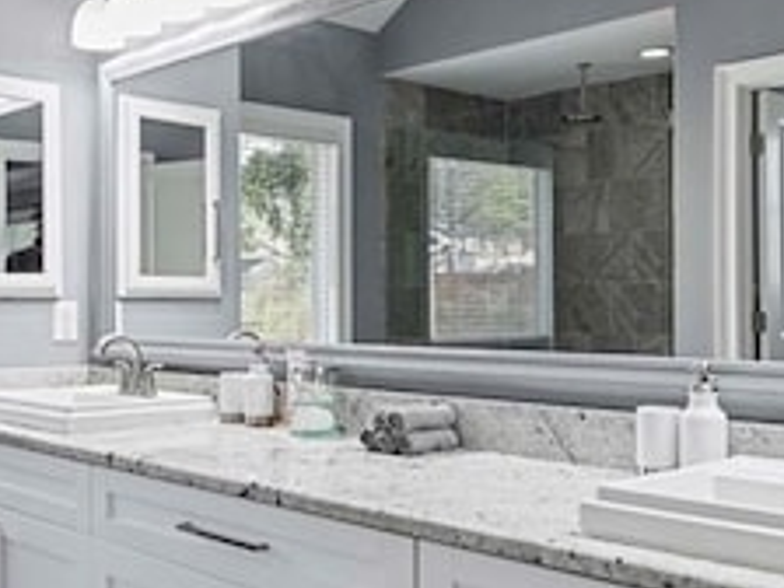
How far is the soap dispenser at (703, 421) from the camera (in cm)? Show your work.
Edge pixels: (702, 361), (702, 464)
Actual span ≈ 16.1 cm
Apparent span = 464 - 361 = 103 px
Focal length ≈ 1080 px
Distance from the camera = focal length * actual span / apparent span = 1080 * 16.1 / 103 = 168.8 cm
